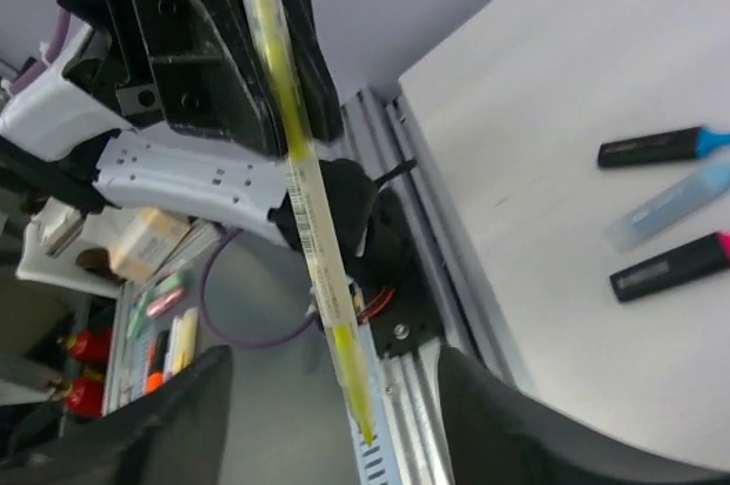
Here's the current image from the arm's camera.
Prompt: Are my finger tips less than 5.6 inches off from the pale-blue marker?
Response: No

